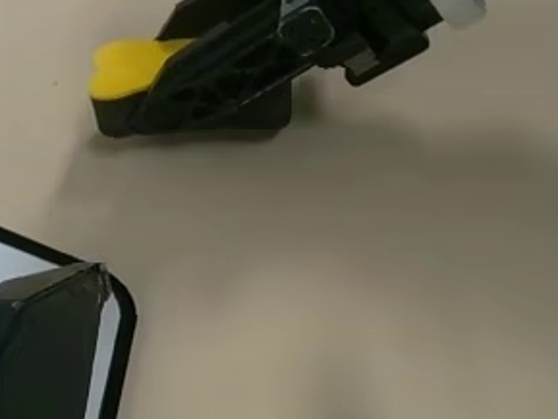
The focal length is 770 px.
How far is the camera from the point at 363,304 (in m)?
0.211

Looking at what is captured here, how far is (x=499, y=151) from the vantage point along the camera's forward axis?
0.810 ft

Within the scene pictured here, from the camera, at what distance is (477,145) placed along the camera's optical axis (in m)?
0.250

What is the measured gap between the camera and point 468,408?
18.5cm

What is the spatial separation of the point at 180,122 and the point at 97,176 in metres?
0.035

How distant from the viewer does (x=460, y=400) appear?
0.187 meters

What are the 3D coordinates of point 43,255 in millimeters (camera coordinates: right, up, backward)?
(-64, -13, -208)

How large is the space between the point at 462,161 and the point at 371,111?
0.129 feet

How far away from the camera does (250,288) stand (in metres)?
0.219

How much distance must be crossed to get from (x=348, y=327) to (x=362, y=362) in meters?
0.012

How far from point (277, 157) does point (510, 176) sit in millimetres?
76

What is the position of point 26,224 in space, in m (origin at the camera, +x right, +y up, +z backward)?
(-0.080, -0.005, -0.245)

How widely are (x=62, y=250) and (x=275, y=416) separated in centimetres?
8.9

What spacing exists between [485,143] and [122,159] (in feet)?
0.402

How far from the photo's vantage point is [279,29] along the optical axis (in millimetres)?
211

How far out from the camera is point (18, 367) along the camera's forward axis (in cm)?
7.2

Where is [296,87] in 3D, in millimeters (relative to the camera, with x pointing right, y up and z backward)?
(7, 45, -282)

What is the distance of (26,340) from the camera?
7.4 centimetres
